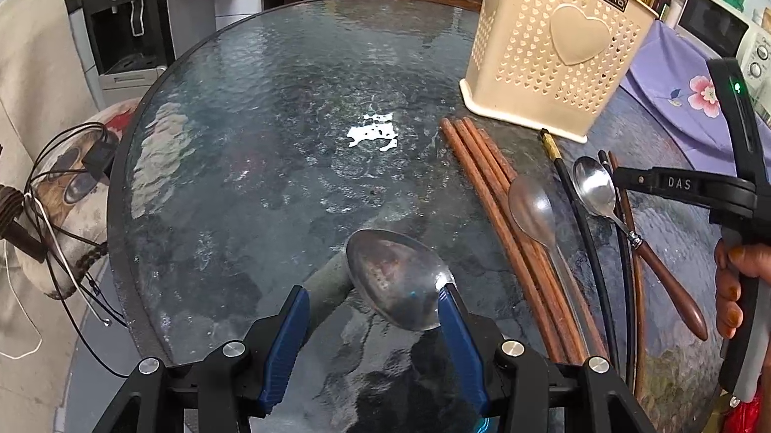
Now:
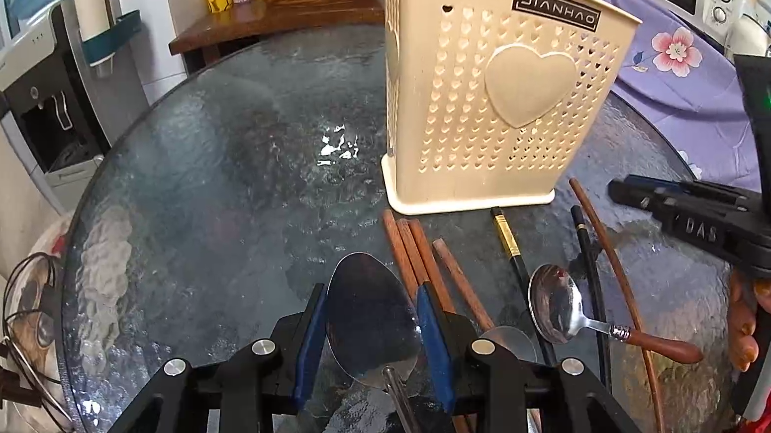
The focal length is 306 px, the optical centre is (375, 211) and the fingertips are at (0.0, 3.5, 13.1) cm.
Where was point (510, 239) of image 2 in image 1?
[554, 147]
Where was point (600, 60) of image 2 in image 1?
[626, 33]
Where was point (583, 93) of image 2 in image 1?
[613, 54]
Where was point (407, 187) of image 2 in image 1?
[483, 92]
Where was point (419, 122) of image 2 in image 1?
[503, 40]
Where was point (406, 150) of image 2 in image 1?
[490, 61]
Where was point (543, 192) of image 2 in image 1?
[578, 132]
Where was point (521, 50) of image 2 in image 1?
[575, 10]
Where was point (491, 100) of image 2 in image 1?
[552, 37]
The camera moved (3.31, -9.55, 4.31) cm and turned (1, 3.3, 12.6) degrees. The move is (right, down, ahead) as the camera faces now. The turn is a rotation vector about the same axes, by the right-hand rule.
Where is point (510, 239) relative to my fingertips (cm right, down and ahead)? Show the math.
Match in image 1: (554, 147)
Lens distortion: too large to triangulate
Depth by eye ≈ 18.4 cm
Right of the camera ≈ 8.8 cm
Down from the camera ≈ 1.8 cm
Offset = (right, down, depth) − fingertips = (8.8, 1.8, 18.4) − (0.0, 3.5, 13.1) = (8.8, -1.7, 5.3) cm
Would the fingertips close on that exact spot? no
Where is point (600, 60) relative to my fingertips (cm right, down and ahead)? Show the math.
Match in image 1: (626, 33)
Lens distortion: too large to triangulate
Depth by eye ≈ 11.7 cm
Right of the camera ≈ 12.2 cm
Down from the camera ≈ -8.2 cm
Offset = (right, down, depth) − fingertips = (12.2, -8.2, 11.7) − (0.0, 3.5, 13.1) = (12.2, -11.7, -1.4) cm
Would the fingertips close on that exact spot? no
